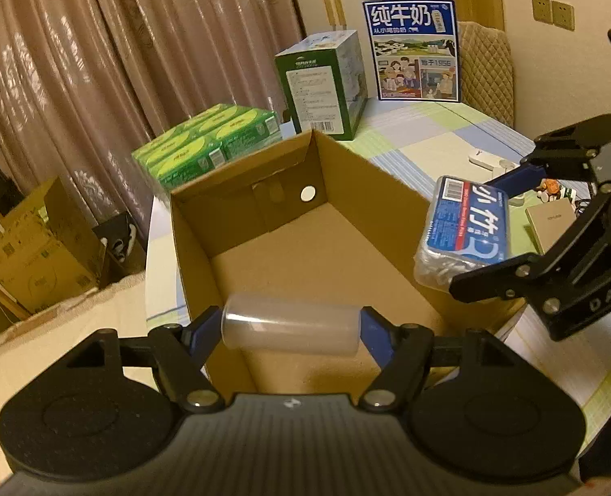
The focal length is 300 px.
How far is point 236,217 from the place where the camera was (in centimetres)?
41.1

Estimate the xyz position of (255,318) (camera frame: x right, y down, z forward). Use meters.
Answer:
(-0.024, 0.034, 0.142)

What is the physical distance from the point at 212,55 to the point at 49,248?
1099 mm

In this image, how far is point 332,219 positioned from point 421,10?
1.841 ft

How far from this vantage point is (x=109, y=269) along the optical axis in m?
1.092

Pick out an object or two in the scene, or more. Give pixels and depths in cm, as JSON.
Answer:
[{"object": "small beige box", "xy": [551, 228], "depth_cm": 30.4}, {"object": "open cardboard box", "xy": [381, 195], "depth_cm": 31.1}, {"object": "checked tablecloth", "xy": [462, 130], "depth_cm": 55.3}, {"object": "blue milk carton", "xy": [415, 50], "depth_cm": 58.6}, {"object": "translucent plastic bottle", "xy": [291, 328], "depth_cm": 14.1}]

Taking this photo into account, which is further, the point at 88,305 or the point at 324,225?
the point at 88,305

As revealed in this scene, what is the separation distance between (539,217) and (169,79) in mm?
1466

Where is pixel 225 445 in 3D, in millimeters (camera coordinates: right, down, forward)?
(-14, 37, 46)

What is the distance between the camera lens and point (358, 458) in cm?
4.4

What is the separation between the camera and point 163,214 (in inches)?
21.68

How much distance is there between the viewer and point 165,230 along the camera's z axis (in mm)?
516

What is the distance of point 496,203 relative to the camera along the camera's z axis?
0.171 m

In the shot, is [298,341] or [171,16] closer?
[298,341]

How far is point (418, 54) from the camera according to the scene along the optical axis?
0.594 meters

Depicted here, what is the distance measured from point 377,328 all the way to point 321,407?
69 mm

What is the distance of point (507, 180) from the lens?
17.7cm

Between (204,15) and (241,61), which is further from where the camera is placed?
(241,61)
